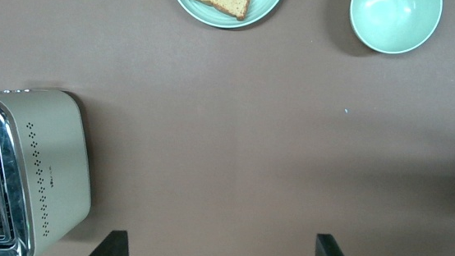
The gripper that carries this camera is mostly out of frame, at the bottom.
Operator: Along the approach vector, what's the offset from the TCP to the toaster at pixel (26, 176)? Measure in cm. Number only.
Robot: 25.7
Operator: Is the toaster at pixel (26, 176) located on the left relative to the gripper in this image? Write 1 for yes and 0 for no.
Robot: 1
